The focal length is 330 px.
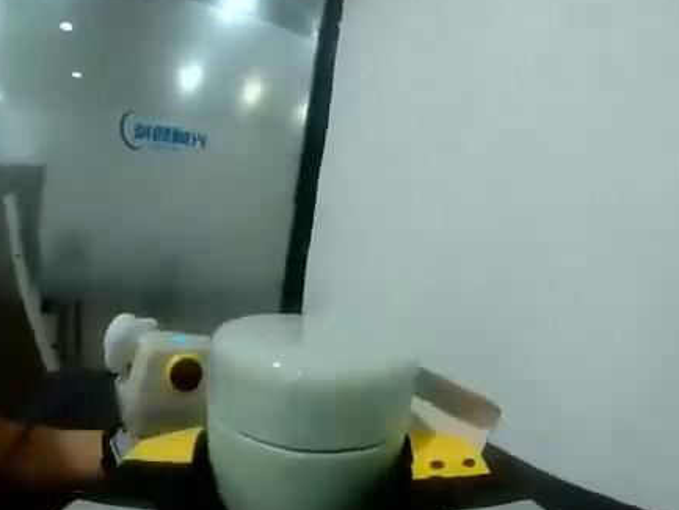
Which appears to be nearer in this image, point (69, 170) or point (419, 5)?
point (69, 170)

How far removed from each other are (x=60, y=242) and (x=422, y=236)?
0.86 m

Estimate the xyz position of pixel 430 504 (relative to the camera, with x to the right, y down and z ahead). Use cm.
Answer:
(2.3, 5.8, 6.0)

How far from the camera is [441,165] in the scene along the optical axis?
2.059 ft

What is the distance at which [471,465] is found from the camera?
0.251 ft

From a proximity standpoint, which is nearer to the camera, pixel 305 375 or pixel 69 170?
pixel 305 375

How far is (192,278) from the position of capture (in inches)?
32.43

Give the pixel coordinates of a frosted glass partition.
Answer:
(154, 138)

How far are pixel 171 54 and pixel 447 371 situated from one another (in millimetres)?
1012

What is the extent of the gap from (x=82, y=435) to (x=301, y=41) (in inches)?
44.18

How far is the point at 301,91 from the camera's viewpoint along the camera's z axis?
94.0 cm

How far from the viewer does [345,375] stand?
0.234 ft

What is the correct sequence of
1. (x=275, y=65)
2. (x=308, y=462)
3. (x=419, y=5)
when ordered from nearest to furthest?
1. (x=308, y=462)
2. (x=419, y=5)
3. (x=275, y=65)

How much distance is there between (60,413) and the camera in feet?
1.01

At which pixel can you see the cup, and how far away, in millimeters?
[303, 421], 68 millimeters

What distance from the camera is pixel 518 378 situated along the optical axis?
45.4 cm

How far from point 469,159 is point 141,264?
0.79 meters

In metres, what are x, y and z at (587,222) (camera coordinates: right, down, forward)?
(0.373, -0.056, 0.394)

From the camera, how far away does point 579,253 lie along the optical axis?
15.84 inches
